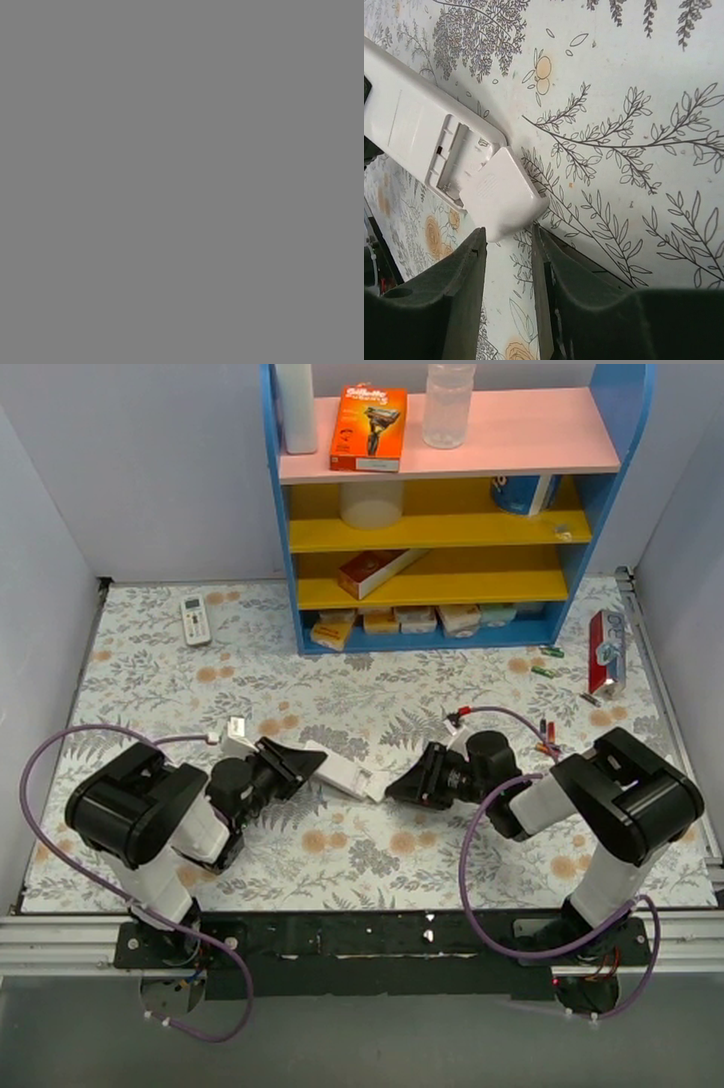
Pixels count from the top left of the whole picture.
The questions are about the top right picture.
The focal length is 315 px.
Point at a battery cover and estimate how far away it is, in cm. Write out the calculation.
Location: (500, 196)
Endpoints: (479, 170), (524, 227)
Span in the image = √((524 − 479)² + (227 − 170)²) = 73 px
Actual span ≈ 3.8 cm
Distance from the camera = focal length × actual span ÷ span in the image = 315 × 3.8 ÷ 73 = 16.4 cm
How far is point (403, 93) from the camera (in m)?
0.174
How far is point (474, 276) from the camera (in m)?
0.103
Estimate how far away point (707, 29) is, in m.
0.083
